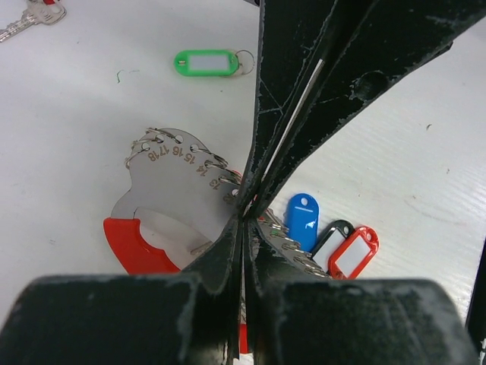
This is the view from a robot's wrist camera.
1. Along its longest axis, how long is the green tag @ (x=198, y=62)?
Roughly 1.9in at its longest.
2. I'd like to know the distance between the green tag @ (x=198, y=62) and the red strap @ (x=139, y=258).
Straight line: 5.8in.
3. Compare the green tag @ (x=198, y=62) with the red strap @ (x=139, y=258): which one is closer to the camera?
The red strap is closest.
4. Along the viewing direction, how far away is the blue tag @ (x=302, y=208)?
Depth: 8.2in.
